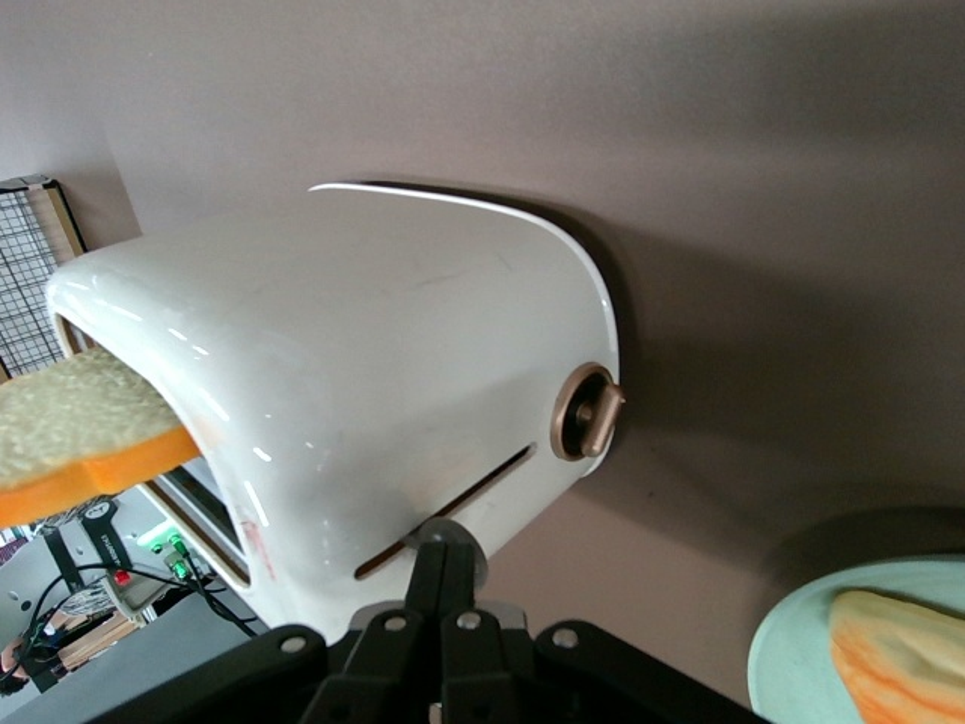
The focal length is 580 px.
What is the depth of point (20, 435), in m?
0.20
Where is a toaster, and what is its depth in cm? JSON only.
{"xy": [380, 361], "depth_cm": 16.7}
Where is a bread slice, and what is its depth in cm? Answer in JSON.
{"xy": [88, 430], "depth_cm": 19.2}
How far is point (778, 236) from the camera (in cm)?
19.2
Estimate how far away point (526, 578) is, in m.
0.38
